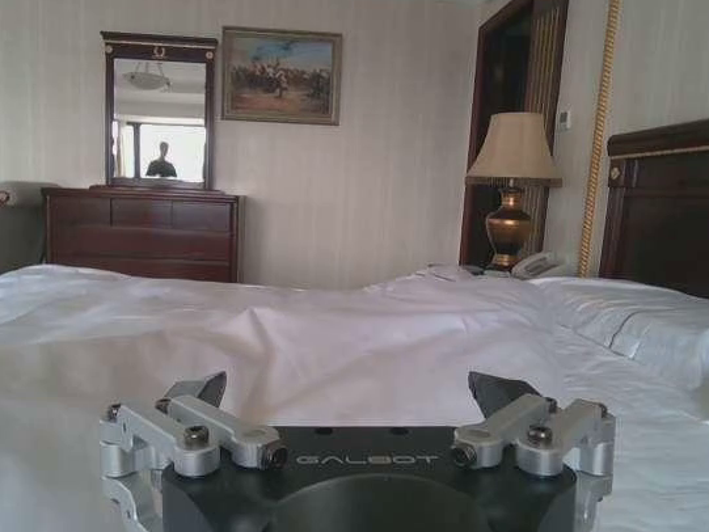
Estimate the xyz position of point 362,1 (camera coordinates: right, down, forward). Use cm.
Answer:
(5.0, -180.4, 348.3)

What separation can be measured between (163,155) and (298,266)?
1205 millimetres

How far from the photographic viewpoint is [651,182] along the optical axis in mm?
1802

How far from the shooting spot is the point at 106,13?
327.6 centimetres

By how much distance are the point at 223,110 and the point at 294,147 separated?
0.540 m

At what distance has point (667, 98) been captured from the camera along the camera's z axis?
1.801m

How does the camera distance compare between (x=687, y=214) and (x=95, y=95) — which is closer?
(x=687, y=214)

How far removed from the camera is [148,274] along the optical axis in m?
3.072

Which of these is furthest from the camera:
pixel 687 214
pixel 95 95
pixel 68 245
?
pixel 95 95

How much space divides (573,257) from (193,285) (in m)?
1.658

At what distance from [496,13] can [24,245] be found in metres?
3.311

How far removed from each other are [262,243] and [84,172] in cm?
130.8

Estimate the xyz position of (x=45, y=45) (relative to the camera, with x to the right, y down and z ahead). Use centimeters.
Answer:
(-205.0, -146.7, 324.9)

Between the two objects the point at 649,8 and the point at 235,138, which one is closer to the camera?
the point at 649,8

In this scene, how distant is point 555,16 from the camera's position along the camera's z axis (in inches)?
99.71

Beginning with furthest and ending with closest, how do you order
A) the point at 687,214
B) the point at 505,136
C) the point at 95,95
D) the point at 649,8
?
the point at 95,95, the point at 505,136, the point at 649,8, the point at 687,214

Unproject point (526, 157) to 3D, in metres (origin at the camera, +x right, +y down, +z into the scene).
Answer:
(0.757, -0.480, 2.313)

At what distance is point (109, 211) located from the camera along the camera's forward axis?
2.992 meters

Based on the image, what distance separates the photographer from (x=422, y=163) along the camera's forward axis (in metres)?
3.697

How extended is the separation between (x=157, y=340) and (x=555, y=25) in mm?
2729

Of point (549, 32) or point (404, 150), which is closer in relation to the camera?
point (549, 32)

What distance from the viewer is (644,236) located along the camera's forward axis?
6.015 feet

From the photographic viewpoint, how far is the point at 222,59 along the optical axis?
340.5cm
